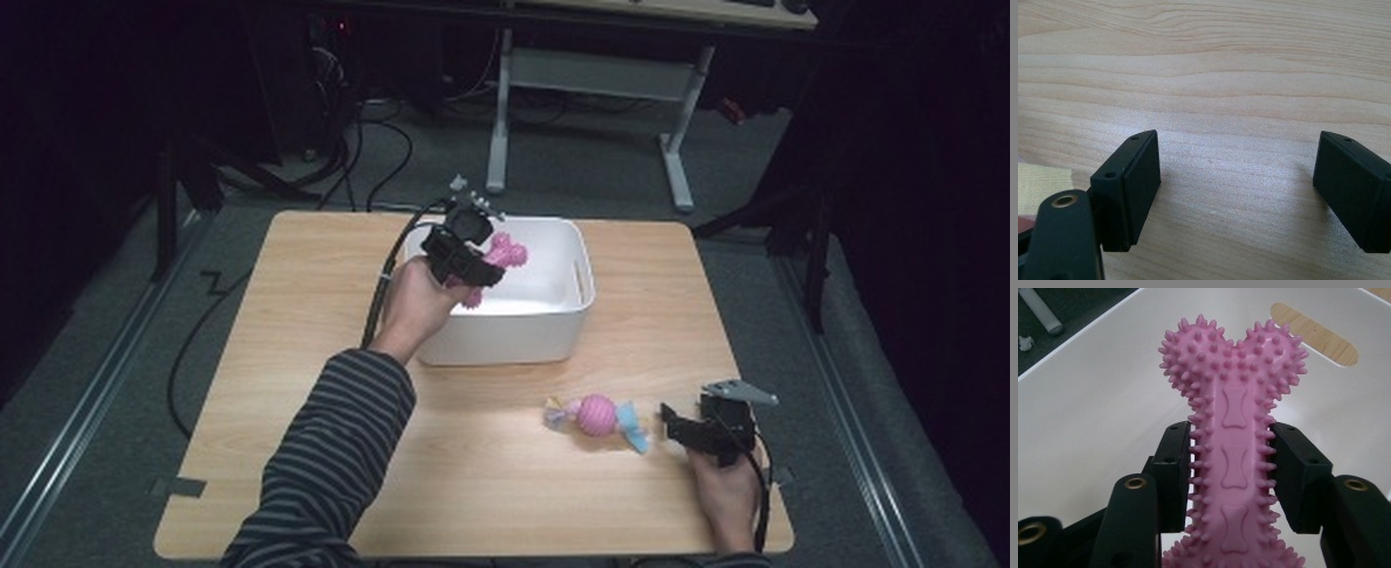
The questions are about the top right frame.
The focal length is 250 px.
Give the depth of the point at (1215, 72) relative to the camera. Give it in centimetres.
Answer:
13.2 centimetres
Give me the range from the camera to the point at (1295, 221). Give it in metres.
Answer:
0.095 metres
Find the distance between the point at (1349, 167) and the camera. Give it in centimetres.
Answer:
7.2 centimetres
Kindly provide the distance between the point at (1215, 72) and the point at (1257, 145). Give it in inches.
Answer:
1.8 inches
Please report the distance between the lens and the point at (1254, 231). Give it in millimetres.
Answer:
94 millimetres
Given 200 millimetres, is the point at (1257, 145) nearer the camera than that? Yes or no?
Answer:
yes
